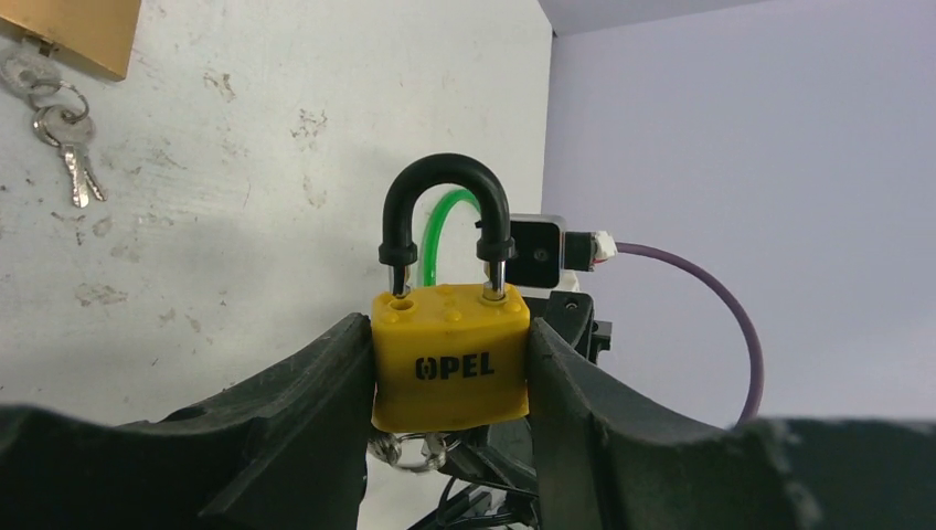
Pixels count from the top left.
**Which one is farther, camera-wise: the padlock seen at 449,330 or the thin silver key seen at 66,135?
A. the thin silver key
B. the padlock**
A

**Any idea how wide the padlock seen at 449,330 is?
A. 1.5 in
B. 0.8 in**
A

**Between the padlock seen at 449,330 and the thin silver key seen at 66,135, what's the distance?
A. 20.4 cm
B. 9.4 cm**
A

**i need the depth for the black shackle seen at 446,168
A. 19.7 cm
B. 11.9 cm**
B

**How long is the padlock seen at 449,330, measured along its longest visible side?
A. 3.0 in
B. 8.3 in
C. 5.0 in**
A

